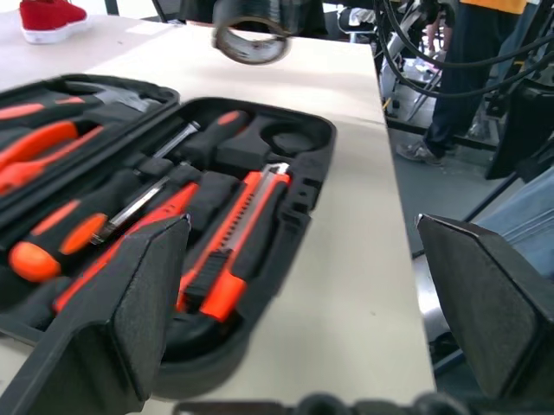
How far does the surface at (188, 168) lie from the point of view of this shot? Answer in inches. 9.0 inches
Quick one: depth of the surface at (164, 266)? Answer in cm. 8.2 centimeters
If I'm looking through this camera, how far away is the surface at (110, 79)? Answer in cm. 34.3 centimeters
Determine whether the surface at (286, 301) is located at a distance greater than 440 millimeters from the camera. no
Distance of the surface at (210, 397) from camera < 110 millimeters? no
